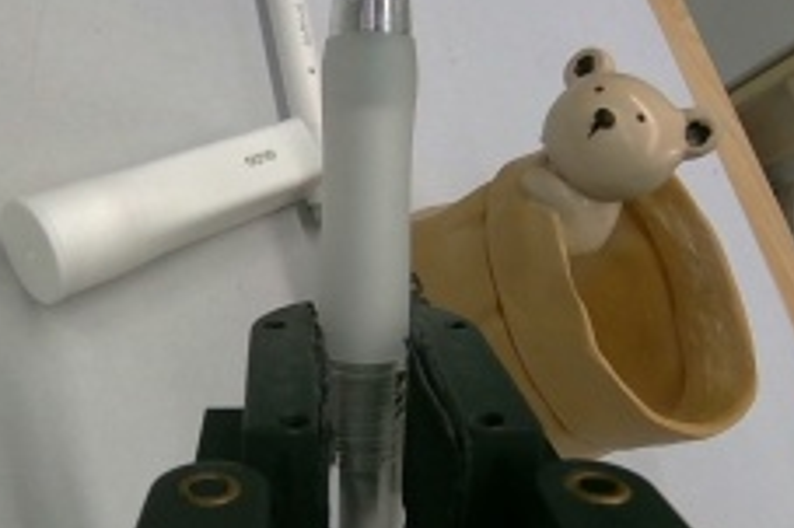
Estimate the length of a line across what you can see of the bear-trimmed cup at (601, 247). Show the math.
Real size ≈ 7.6 cm
Edges: (524, 157), (743, 412)
Apparent size = sqrt((743 - 524)^2 + (412 - 157)^2) = 336 px
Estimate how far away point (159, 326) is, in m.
0.193
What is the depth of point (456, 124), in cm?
28.5
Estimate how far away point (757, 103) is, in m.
1.360
